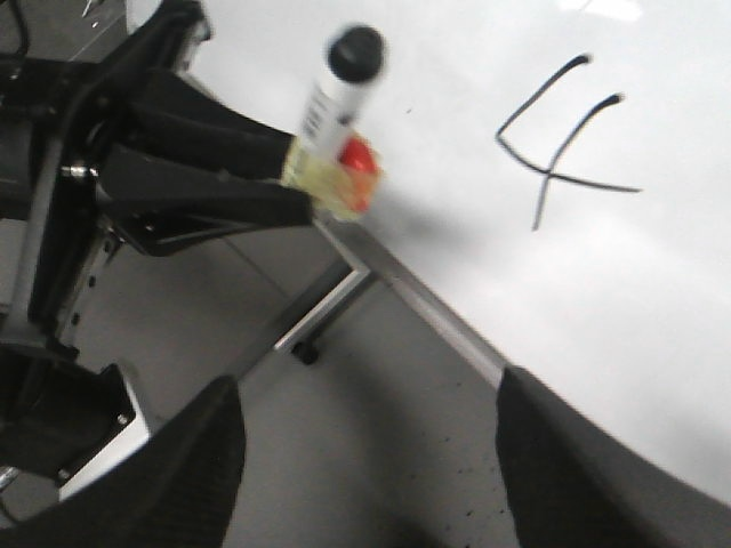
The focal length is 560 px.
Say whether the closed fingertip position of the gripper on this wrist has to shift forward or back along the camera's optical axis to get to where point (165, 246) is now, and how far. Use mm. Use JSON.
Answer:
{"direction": "forward", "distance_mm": 94}

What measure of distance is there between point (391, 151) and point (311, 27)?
12.2 cm

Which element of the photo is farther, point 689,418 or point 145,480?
point 689,418

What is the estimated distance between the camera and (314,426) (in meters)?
1.404

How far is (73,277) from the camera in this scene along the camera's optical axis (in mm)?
206

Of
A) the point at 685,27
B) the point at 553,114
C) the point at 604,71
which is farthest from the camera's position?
the point at 553,114

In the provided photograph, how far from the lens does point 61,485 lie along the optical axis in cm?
51.6

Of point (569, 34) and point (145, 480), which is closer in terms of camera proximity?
point (145, 480)

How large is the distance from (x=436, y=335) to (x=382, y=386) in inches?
42.51

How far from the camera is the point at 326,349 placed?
1502mm

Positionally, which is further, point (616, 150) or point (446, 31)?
point (446, 31)

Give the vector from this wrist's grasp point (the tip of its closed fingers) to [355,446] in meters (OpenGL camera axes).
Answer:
(-0.035, -0.407, -1.215)

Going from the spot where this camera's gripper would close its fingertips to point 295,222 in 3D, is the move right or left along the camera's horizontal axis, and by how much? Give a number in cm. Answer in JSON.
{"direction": "left", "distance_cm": 2.8}

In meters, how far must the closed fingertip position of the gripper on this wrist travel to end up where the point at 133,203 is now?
0.122

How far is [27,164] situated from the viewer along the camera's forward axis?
195mm

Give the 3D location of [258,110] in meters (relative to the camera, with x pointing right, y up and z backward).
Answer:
(-0.098, 0.134, -0.495)

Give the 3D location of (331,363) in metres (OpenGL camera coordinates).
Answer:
(-0.101, -0.268, -1.474)

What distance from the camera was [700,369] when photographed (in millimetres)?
207

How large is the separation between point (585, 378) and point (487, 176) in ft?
0.344

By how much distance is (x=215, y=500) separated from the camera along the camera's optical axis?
3.74 inches

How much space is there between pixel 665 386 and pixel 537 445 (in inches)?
6.16

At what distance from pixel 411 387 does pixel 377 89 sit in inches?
42.54

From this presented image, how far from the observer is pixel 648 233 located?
213 mm

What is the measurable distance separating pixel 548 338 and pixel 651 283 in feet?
0.198

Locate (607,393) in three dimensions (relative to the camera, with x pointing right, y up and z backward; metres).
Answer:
(0.102, -0.057, -0.243)

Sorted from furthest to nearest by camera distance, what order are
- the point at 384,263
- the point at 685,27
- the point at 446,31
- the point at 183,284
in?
the point at 183,284 → the point at 384,263 → the point at 446,31 → the point at 685,27

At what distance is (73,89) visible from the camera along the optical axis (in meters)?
0.198
